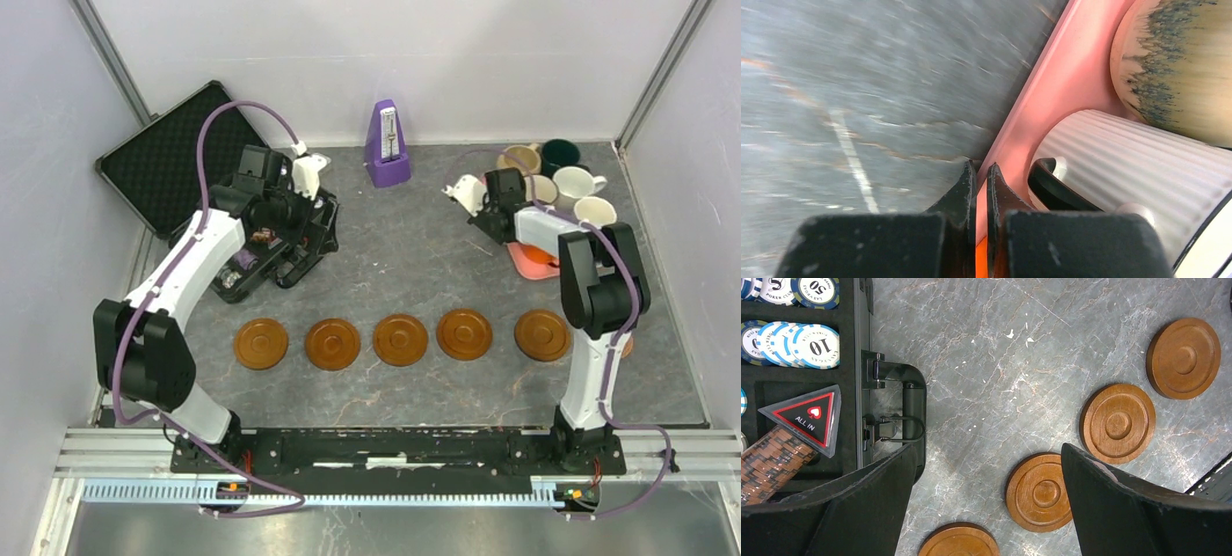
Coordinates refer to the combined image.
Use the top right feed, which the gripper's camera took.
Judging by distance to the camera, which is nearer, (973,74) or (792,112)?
(792,112)

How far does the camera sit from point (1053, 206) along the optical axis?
4.49 inches

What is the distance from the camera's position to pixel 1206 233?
8.3 centimetres

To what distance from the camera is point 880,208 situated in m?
0.137

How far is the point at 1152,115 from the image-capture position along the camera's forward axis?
5.27 inches

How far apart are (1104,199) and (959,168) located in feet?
0.263

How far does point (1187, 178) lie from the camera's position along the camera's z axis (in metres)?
0.095

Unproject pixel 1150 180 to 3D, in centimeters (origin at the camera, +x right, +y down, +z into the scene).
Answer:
(6.8, 1.7, 10.2)

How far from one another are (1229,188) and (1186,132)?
4.5 cm

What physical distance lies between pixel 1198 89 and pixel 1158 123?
27 mm

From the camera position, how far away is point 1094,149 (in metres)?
0.129

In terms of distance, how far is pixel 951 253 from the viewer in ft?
0.144

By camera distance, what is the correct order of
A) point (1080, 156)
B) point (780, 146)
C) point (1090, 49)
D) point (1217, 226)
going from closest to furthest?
point (1217, 226)
point (780, 146)
point (1080, 156)
point (1090, 49)

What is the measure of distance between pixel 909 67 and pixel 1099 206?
107 millimetres

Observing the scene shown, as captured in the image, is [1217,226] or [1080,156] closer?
[1217,226]

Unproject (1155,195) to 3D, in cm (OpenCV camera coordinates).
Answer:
(6.6, 2.2, 9.7)

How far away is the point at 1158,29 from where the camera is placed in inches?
4.97
